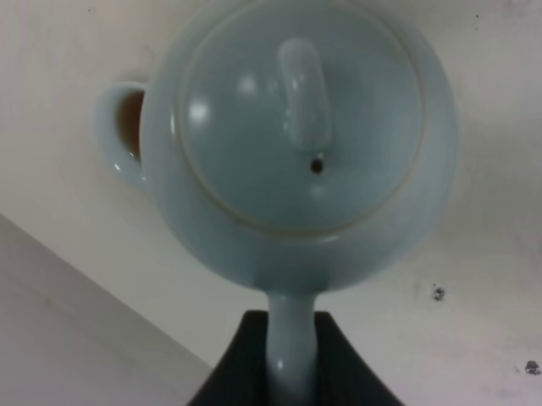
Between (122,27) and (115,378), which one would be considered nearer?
(122,27)

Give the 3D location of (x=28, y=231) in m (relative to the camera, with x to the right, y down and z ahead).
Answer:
(-0.184, 0.021, 0.394)

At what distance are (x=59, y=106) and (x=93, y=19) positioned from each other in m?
0.066

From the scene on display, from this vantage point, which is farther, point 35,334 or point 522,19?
point 35,334

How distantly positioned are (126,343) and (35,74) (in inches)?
9.55

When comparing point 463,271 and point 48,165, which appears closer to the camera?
point 463,271

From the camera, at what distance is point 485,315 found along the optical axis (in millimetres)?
275

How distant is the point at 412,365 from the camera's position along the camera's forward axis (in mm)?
321

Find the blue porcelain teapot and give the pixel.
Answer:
(295, 144)

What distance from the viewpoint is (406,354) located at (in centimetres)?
31.7

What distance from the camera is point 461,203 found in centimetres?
24.0

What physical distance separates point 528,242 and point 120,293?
0.937 ft

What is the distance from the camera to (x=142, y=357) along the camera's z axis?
0.444m

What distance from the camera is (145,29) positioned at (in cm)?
24.6

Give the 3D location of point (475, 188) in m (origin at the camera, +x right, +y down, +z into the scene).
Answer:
(0.091, -0.007, 0.233)

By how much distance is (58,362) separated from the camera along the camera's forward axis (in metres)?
0.461

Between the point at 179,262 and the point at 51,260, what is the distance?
0.126m

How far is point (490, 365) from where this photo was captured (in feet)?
0.973
